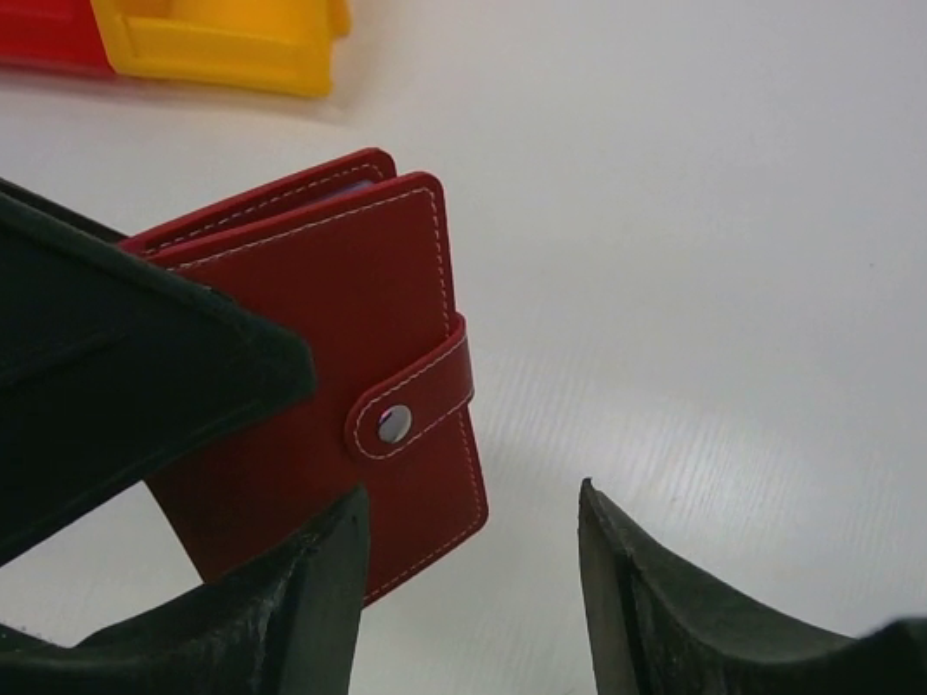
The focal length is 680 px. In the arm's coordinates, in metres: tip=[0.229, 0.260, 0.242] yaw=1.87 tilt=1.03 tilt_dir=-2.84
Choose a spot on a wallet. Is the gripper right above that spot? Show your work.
Wallet: at (335, 250)
Where the gripper would land: (478, 514)
Gap right in the picture ≈ -0.026 m
Gap up in the picture ≈ 0.051 m
Picture right, in the arm's axes = (cos(yaw), sin(yaw)) = (cos(1.87), sin(1.87)) = (-0.295, 0.956)
Picture up, in the arm's axes = (-sin(yaw), cos(yaw)) = (-0.956, -0.295)
Move = gap right * picture right + gap up * picture up = -0.026 * (-0.295, 0.956) + 0.051 * (-0.956, -0.295) = (-0.041, -0.040) m
Target = tip + move = (0.229, 0.260) + (-0.041, -0.040) = (0.188, 0.220) m
Distance to move = sqrt((-0.041)^2 + (-0.040)^2) = 0.057 m
Lined up (within 0.02 m)? 0.057 >= 0.02, so no
